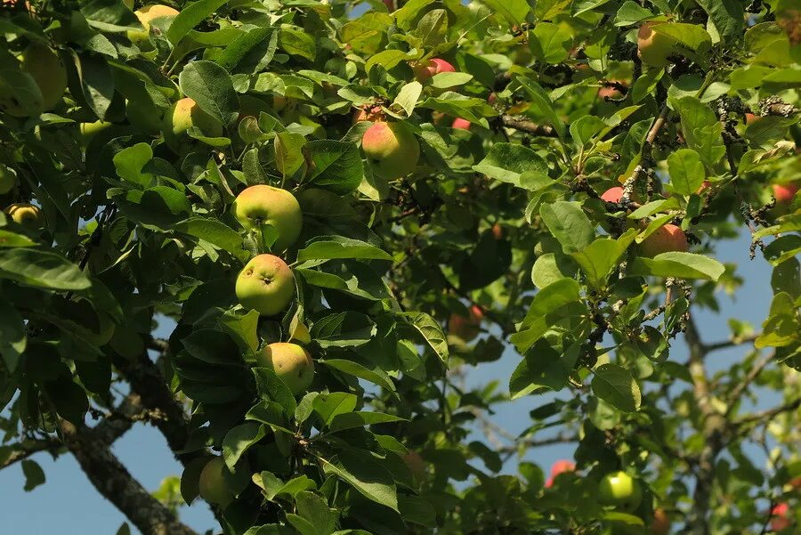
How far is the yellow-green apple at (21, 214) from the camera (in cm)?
180.1
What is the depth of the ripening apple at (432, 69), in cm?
227.3
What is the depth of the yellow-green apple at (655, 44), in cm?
207.6
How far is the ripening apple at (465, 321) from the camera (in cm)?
333.4
